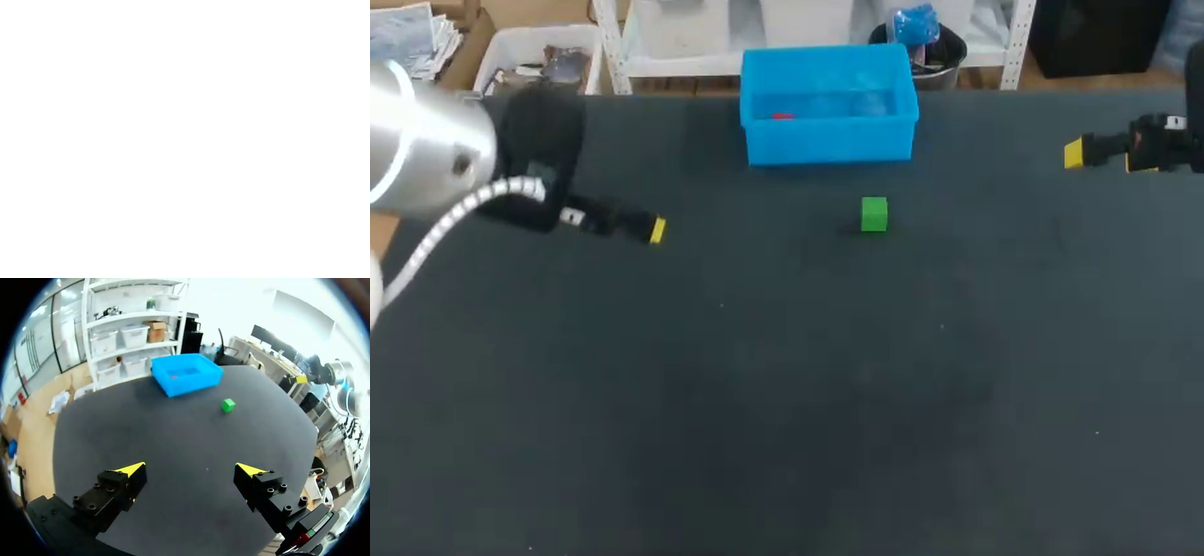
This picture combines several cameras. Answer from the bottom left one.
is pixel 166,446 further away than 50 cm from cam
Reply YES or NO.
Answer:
NO
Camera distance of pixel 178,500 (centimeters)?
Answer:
20.2 cm
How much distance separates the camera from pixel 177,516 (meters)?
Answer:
0.179 m
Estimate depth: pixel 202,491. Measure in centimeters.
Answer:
22.1 cm
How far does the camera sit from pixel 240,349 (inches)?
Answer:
92.6 in
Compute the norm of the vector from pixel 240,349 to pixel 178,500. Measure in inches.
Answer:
120.1 in
